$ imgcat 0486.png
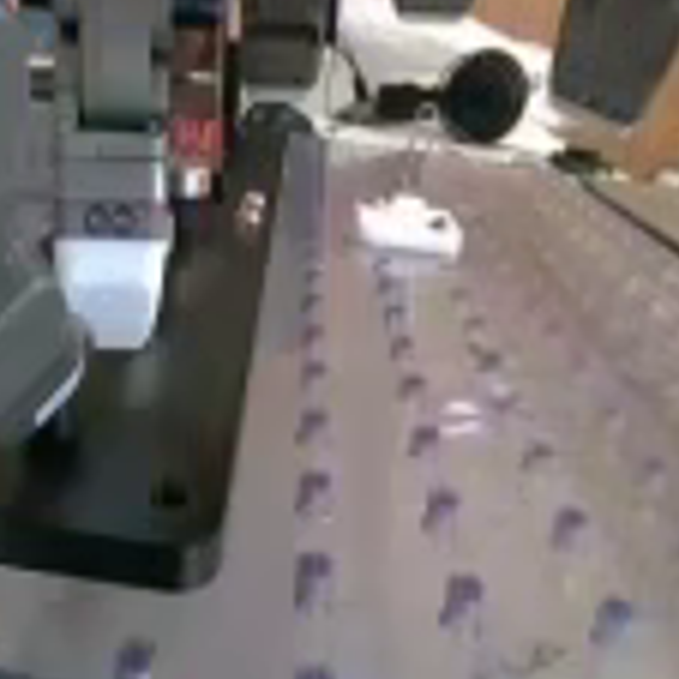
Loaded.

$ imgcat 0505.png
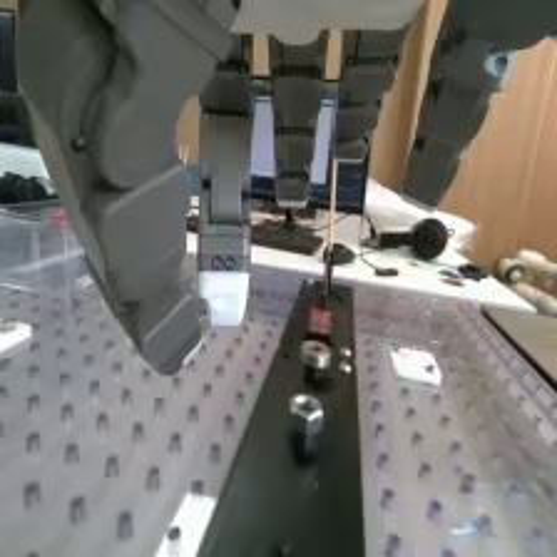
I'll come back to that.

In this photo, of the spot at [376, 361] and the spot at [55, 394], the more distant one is the spot at [376, 361].
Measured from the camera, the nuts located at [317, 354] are 262 millimetres away.
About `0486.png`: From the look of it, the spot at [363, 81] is 1246 millimetres from the camera.
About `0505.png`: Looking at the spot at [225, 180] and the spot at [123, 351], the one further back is the spot at [123, 351].
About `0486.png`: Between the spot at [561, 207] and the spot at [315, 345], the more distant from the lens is the spot at [561, 207].
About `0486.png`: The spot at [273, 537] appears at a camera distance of 146 millimetres.
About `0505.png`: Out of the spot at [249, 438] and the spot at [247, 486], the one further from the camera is the spot at [249, 438].
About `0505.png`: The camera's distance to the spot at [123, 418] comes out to 216 millimetres.
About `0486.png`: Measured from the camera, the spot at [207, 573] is 129 millimetres away.
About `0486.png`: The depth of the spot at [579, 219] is 421 millimetres.
